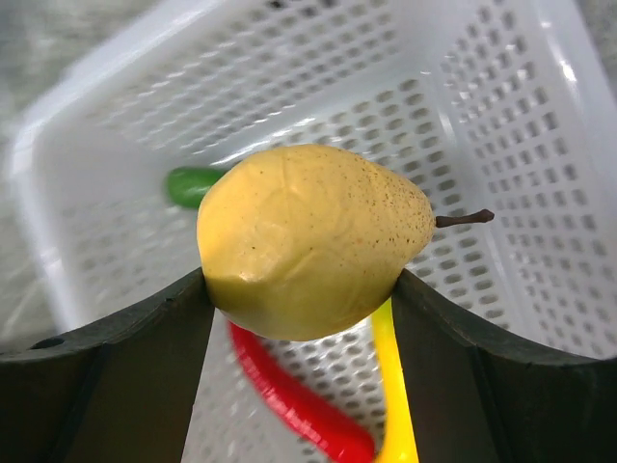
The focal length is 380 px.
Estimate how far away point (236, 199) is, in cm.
12.1
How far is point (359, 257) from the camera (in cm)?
11.8
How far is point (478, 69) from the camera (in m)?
0.173
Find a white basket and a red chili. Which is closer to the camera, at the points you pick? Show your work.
White basket: at (480, 98), depth: about 18.3 cm
Red chili: at (303, 410), depth: about 25.2 cm
Compare the depths: 18.3 < 25.2
Closer to the camera: white basket
